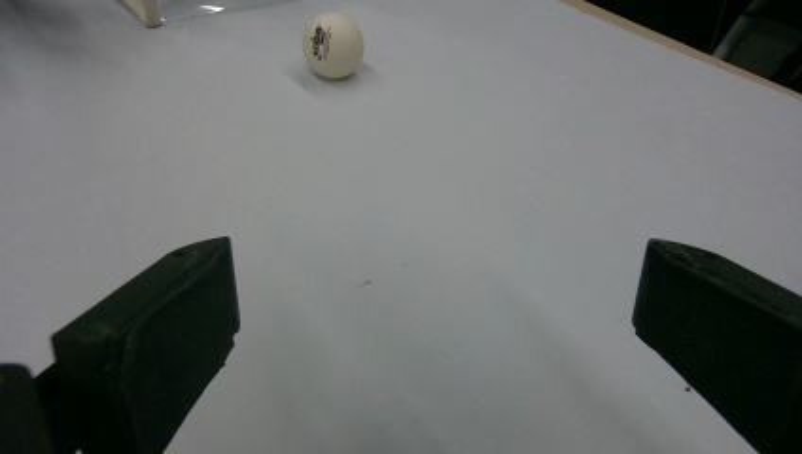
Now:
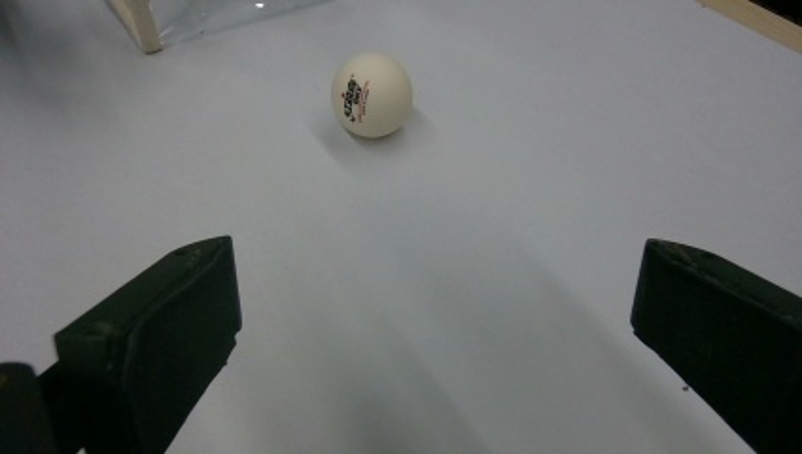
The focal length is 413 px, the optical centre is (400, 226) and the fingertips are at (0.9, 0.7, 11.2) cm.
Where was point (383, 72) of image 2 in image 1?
[341, 25]
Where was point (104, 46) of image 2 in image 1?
[111, 22]
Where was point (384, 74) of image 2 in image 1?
[342, 26]
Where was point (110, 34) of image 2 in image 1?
[116, 15]
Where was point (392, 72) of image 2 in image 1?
[348, 25]
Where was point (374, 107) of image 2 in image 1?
[335, 49]
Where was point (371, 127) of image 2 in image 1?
[334, 67]
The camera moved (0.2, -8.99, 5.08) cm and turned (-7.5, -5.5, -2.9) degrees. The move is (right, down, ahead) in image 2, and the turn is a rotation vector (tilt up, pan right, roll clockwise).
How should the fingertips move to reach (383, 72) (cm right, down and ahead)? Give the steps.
Match in image 1: (341, 25)
Lens distortion: small
Corrected for the turn = (341, 25) rotated by (7.5, 5.5, 2.9) degrees = (390, -47)
Shift in y = -47 - 72 = -119 px
Pixels from centre = -47 - 226 = -273 px
Depth = (focal length · move down - pixels from centre · move ahead) / shift = (413 · (-8.99) - (-273) · 5.08) / (-119) = (-3712.87 - (-1386.84)) / (-119) = -2326.03 / (-119) = 19.5 cm
Right of the camera = (x - centre x) · depth / focal length = (383 - 400) · 19.5 / 413 = -0.8 cm
Down from the camera = (y - centre y) · depth / focal length = (72 - 226) · 19.5 / 413 = -7.3 cm
Offset = (right, down, depth) - fingertips = (-0.8, -7.3, 19.5) - (0.9, 0.7, 11.2) = (-1.7, -8.0, 8.3) cm
Between the fingers? no
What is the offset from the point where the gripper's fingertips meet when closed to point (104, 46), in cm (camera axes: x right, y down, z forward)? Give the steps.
Match in image 1: (111, 22)
Lens distortion: small
Corrected for the turn = (111, 22) rotated by (7.5, 5.5, 2.9) degrees = (159, -49)
Shift in y = -49 - 46 = -95 px
Pixels from centre = -49 - 226 = -275 px
Depth = (focal length · move down - pixels from centre · move ahead) / shift = (413 · (-8.99) - (-275) · 5.08) / (-95) = (-3712.87 - (-1397)) / (-95) = -2315.87 / (-95) = 24.4 cm
Right of the camera ≈ -17.7 cm
Down from the camera ≈ -10.7 cm
Offset = (right, down, depth) - fingertips = (-17.7, -10.7, 24.4) - (0.9, 0.7, 11.2) = (-18.6, -11.4, 13.2) cm
Between the fingers? no
